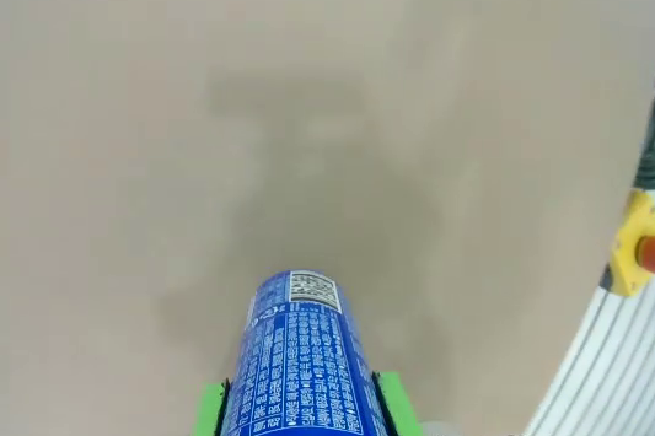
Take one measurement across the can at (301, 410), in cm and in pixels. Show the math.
Actual size ≈ 4.2 cm
Endpoints: (226, 410), (380, 410)
Size in the image = 380 − 226 = 154 px
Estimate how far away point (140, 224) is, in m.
0.231
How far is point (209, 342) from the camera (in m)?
0.246
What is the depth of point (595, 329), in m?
0.402
